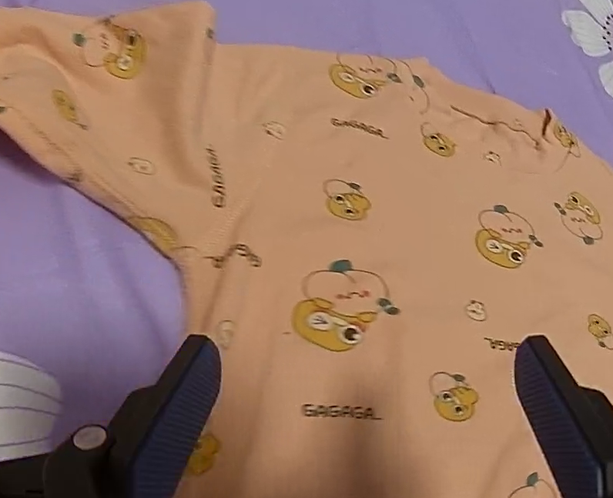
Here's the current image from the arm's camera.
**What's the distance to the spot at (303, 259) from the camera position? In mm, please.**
216 mm

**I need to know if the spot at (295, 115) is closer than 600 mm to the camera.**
Yes

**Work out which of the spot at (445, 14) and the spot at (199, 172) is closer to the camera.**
The spot at (199, 172)

